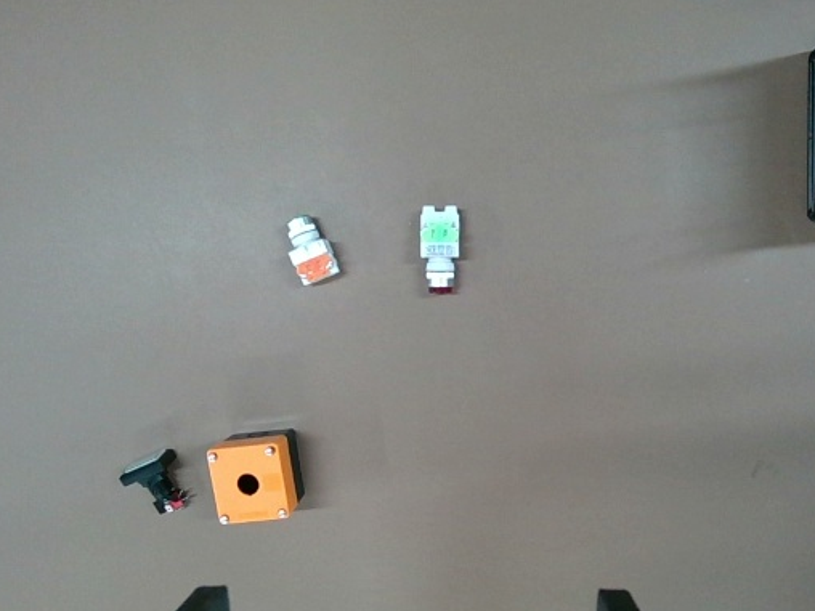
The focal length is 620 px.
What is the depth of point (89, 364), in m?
0.649
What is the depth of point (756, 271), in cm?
62.5
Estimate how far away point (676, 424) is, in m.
0.653
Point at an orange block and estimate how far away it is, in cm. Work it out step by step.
Location: (252, 467)
Endpoints: (250, 433), (261, 520)
Apparent size = √((261 - 250)² + (520 - 433)²) = 88 px
Physical size ≈ 8.7 cm
Distance = focal length · physical size / apparent size = 620 · 8.7 / 88 = 61.3 cm
